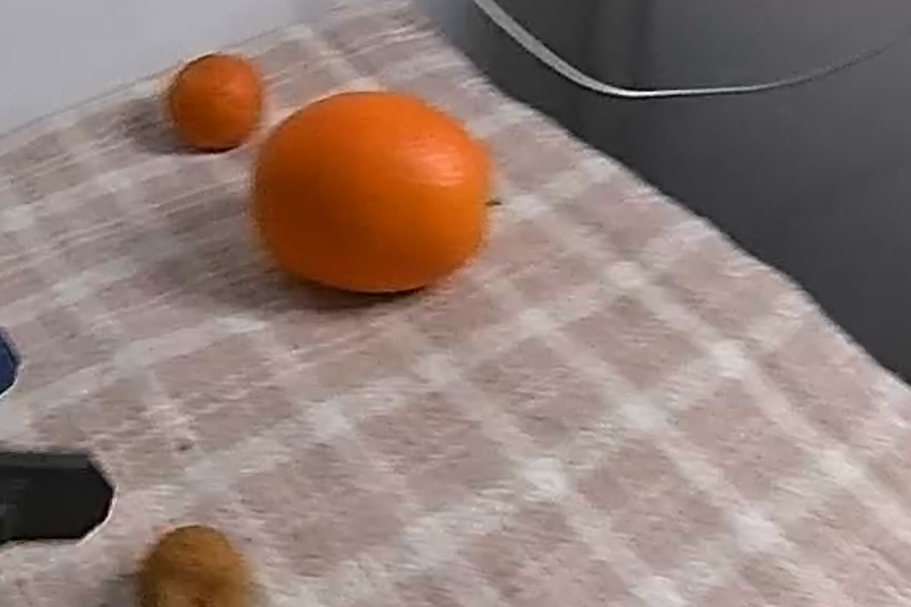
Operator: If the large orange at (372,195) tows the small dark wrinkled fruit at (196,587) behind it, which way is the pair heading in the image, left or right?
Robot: Right.
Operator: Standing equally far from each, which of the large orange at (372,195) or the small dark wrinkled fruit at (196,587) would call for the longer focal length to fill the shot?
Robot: The small dark wrinkled fruit.
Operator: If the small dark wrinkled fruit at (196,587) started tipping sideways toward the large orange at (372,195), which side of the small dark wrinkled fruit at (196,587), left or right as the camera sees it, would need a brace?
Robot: Right.
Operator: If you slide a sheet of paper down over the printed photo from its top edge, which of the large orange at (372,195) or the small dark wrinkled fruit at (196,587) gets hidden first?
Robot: The large orange.
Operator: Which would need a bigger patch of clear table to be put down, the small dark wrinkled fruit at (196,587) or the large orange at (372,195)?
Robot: The large orange.
